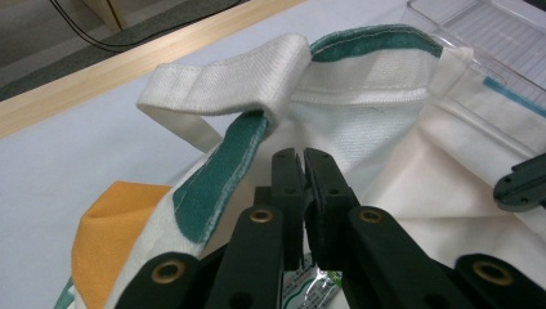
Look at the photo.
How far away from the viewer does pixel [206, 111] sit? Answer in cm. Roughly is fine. Around 10 cm
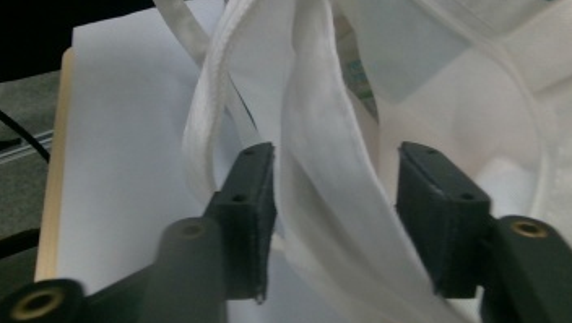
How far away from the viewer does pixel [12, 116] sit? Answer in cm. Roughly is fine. Around 124 cm
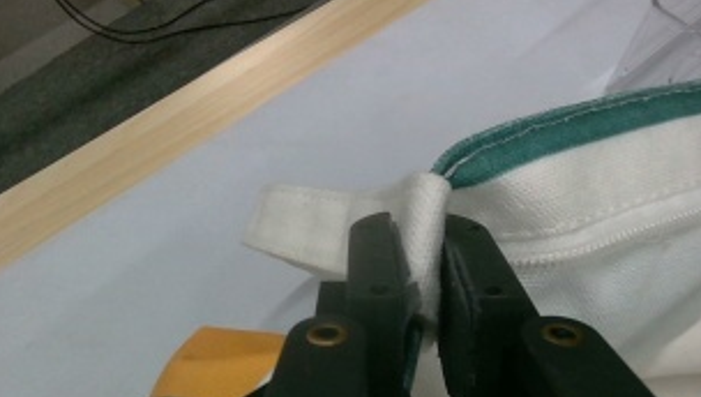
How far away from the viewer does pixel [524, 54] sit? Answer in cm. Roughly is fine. Around 37 cm
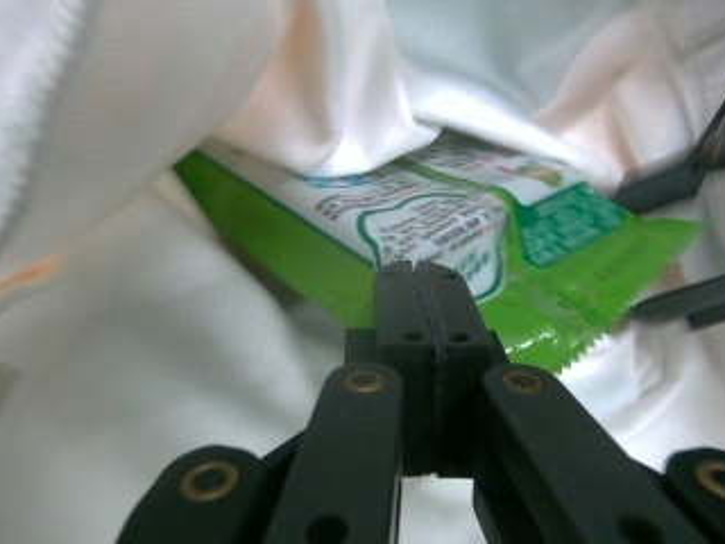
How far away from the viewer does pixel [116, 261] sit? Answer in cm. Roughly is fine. Around 17 cm
